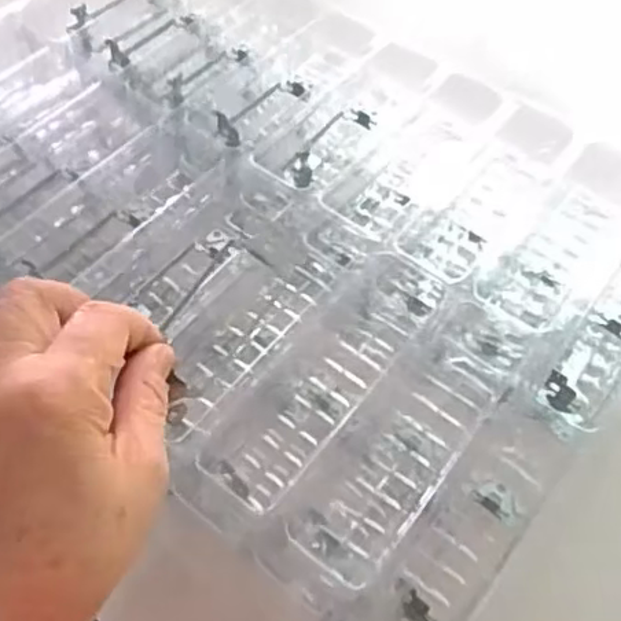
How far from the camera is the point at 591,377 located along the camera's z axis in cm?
47.4

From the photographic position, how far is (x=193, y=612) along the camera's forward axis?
16.17 inches

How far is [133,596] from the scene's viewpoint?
41.1cm

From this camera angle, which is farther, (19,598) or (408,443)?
(408,443)

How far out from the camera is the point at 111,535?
271mm

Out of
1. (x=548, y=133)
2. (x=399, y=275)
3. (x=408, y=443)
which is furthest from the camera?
(x=548, y=133)

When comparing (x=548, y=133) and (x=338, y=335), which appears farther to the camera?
(x=548, y=133)

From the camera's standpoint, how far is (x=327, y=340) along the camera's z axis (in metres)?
0.43

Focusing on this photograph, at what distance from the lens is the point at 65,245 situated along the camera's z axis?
0.45 metres

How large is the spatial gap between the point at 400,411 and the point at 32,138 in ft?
0.95

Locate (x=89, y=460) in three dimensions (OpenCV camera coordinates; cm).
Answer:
(-7.7, 5.2, 27.1)

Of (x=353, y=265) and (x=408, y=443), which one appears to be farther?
(x=353, y=265)

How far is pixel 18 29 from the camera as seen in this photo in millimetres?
520

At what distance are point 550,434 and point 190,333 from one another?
208mm

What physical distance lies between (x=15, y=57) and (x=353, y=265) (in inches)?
10.89

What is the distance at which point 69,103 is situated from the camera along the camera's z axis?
51.0cm

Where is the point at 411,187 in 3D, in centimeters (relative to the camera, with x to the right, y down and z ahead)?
(6.5, -8.0, 50.4)

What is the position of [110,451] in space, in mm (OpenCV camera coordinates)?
(-71, 50, 277)

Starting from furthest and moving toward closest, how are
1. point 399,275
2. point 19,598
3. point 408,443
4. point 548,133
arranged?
point 548,133 > point 399,275 > point 408,443 > point 19,598

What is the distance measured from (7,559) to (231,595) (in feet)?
0.59

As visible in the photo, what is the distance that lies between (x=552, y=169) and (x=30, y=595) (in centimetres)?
40.2

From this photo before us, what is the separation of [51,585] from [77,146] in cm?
31.3

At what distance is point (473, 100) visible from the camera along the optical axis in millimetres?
522
